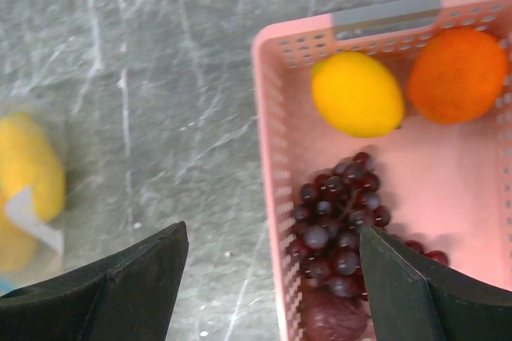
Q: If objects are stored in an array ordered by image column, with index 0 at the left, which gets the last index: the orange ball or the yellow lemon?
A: the orange ball
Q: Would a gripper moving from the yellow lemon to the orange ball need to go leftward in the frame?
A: no
